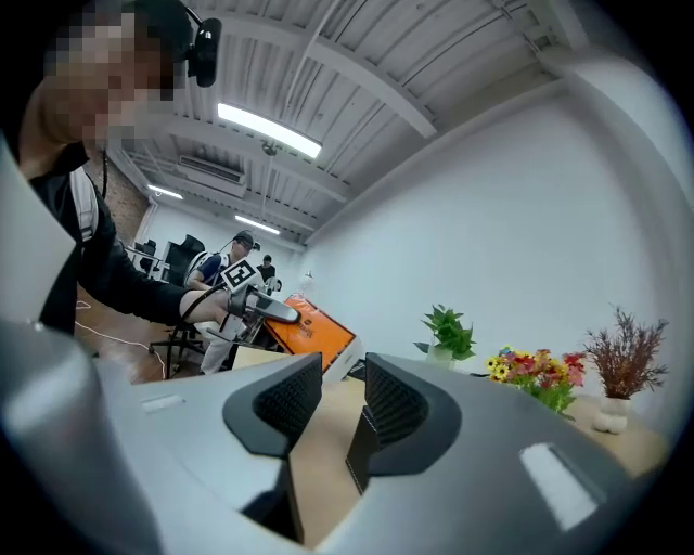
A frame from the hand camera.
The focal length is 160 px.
> Which of these is closer to the viewer: the point at (x=365, y=219) or the point at (x=293, y=190)?
A) the point at (x=293, y=190)
B) the point at (x=365, y=219)
B) the point at (x=365, y=219)
> Let me know the depth of the point at (x=235, y=213).
A) 0.58 meters
B) 2.09 meters
C) 3.97 meters
D) 1.10 meters
C) 3.97 meters
> checking depth order, the point at (x=291, y=197) or the point at (x=497, y=256) nearer the camera?
A) the point at (x=497, y=256)
B) the point at (x=291, y=197)
A) the point at (x=497, y=256)
> What's the range from the camera to the point at (x=348, y=304)?
A) 0.45 meters
B) 0.97 meters
C) 2.09 meters
C) 2.09 meters
> Work out how far the point at (x=291, y=263) is from the camera's viewpoint.
A) 2.19 meters
B) 1.00 meters
C) 4.80 meters
C) 4.80 meters
> Kindly provide the distance between the point at (x=291, y=197) and the point at (x=293, y=190).
A) 0.32 meters
B) 0.22 meters
C) 0.15 meters
D) 0.47 meters
A) 0.32 meters
> Distance of the point at (x=497, y=256) relative to the point at (x=235, y=213)?
A) 5.41 meters
B) 1.33 meters
C) 2.68 meters
D) 10.93 meters
A) 5.41 meters
